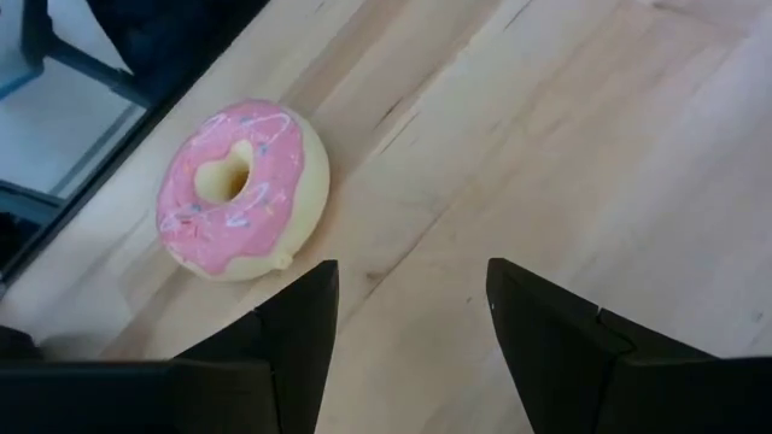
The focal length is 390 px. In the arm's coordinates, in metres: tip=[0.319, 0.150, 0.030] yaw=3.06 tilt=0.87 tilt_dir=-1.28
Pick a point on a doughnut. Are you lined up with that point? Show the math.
Doughnut: pixel (245, 187)
Where the gripper would land if lowered straight down: (460, 314)
Error right in the image ≈ -0.083 m
Error up in the image ≈ 0.054 m
Image right, in the arm's axes = (cos(yaw), sin(yaw)) = (cos(3.06), sin(3.06)) = (-0.997, 0.082)
Image up, in the arm's axes = (-sin(yaw), cos(yaw)) = (-0.082, -0.997)
Move = error right × image right + error up × image up = -0.083 × (-0.997, 0.082) + 0.054 × (-0.082, -0.997) = (0.078, -0.061) m
New position = tip + move = (0.319, 0.150) + (0.078, -0.061) = (0.397, 0.089) m
Length of the move = √(0.078² + (-0.061)²) = 0.099 m
Lined up (within 0.02 m)? 0.099 ≥ 0.02, so no
